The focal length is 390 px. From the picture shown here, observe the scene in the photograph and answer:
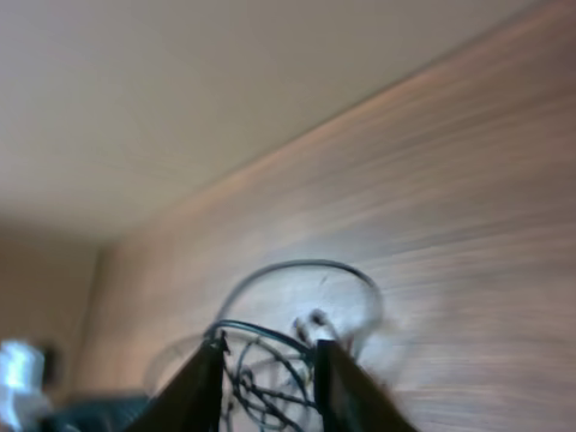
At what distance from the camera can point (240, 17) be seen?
17.17 inches

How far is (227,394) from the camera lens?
576 mm

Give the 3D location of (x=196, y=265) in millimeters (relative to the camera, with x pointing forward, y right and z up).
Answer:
(738, -176, -95)

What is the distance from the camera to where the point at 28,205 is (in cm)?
88.0

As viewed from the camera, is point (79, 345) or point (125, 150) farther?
point (79, 345)

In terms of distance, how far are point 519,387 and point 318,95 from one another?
1.371 feet

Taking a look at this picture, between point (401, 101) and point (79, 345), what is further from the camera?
point (79, 345)

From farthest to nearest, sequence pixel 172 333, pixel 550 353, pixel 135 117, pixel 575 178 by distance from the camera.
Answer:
1. pixel 172 333
2. pixel 135 117
3. pixel 575 178
4. pixel 550 353

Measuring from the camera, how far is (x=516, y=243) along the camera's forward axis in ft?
1.208

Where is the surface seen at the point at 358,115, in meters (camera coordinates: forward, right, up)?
(0.559, 0.100, 0.143)

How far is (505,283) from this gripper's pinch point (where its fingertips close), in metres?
0.339

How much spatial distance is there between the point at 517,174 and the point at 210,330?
499mm

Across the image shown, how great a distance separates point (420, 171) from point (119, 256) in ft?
2.716

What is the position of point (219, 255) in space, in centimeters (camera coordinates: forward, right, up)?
(69.5, -12.4, -7.0)

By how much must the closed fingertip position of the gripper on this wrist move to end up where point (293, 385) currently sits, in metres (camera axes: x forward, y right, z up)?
(0.401, 0.010, -0.182)

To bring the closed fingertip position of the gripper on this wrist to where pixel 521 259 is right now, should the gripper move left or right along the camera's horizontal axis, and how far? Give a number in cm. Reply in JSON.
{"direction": "right", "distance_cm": 21.7}

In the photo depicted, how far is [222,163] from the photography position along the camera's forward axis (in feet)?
2.383

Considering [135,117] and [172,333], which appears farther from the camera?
[172,333]

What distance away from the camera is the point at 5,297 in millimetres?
934

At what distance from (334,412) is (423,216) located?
0.395 metres

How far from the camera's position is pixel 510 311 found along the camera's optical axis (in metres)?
0.356

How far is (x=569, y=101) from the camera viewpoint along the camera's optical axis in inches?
14.71

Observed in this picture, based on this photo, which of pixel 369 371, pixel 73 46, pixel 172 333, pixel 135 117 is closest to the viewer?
pixel 369 371

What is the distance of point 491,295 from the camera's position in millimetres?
370

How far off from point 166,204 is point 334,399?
85.6 centimetres

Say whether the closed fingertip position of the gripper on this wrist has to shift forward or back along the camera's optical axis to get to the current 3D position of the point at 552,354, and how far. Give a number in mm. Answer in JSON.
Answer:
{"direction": "forward", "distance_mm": 231}

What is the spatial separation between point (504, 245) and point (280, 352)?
1.012ft
